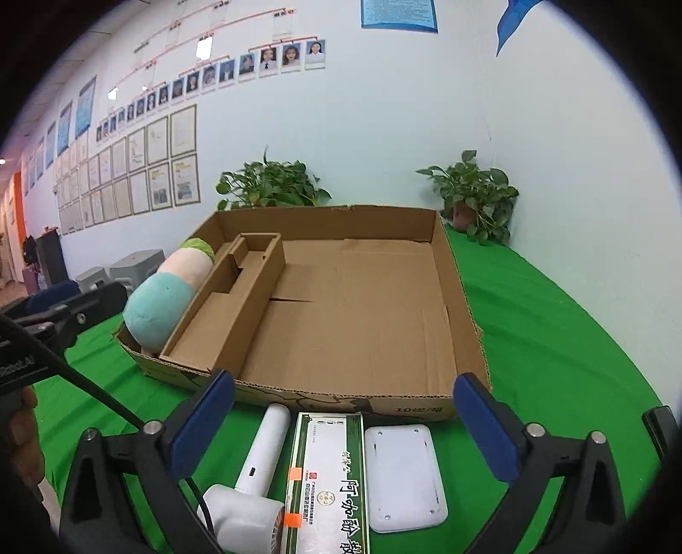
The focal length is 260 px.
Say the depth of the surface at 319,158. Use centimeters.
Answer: The surface at 319,158 sits about 119.2 centimeters away.
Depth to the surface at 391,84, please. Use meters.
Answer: The surface at 391,84 sits about 0.961 meters away.
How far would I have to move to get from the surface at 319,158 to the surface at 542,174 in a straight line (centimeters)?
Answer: I get 101.9 centimeters.
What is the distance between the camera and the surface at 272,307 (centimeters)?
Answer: 38.6 centimeters, roughly.
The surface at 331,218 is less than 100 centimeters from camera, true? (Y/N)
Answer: Y
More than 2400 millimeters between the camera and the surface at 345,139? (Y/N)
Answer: N
